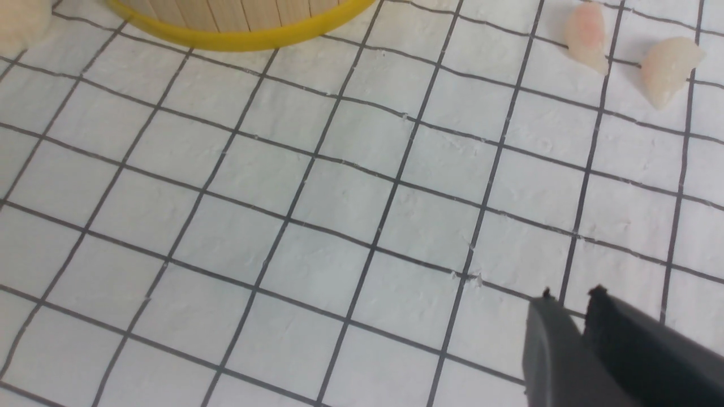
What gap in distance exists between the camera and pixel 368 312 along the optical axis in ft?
0.834

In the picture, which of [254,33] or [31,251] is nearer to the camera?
[31,251]

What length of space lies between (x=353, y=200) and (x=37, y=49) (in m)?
0.221

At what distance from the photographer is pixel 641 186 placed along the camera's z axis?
28.0 centimetres

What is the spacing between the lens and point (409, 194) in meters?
0.278

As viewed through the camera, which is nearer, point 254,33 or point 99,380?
point 99,380

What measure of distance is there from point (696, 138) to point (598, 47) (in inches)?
3.02

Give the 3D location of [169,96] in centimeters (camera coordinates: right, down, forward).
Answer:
(-12.0, -6.9, 30.4)

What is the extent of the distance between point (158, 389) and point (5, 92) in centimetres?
20.4

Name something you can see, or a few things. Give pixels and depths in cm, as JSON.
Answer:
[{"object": "steamer", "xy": [243, 36], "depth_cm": 30.6}, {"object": "white tablecloth", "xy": [317, 225], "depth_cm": 27.2}]

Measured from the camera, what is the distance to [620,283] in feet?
0.850

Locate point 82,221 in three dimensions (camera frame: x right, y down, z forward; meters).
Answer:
(-0.154, 0.005, 0.274)

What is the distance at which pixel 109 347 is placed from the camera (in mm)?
249

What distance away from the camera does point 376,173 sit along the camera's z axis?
0.283 metres

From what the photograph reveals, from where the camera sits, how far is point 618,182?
281mm

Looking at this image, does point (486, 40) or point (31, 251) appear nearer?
point (31, 251)

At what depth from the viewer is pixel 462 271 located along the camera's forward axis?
26.2 centimetres
